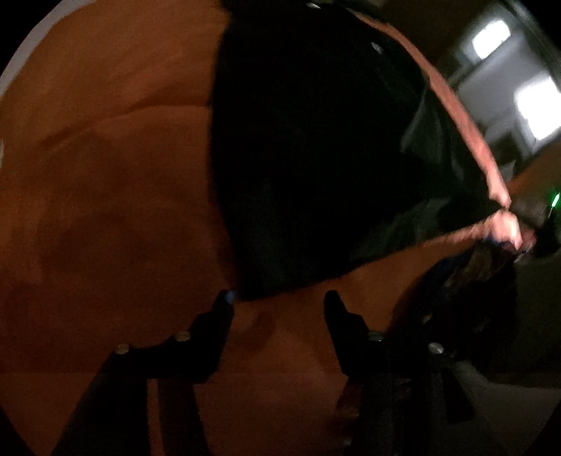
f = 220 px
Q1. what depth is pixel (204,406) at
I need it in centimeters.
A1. 14.6

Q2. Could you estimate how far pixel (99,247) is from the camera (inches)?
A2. 6.0

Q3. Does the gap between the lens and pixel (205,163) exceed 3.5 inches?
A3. yes

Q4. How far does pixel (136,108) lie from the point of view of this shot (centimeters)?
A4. 18.2

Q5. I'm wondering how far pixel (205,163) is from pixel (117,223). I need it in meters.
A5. 0.104

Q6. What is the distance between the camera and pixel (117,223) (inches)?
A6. 6.4

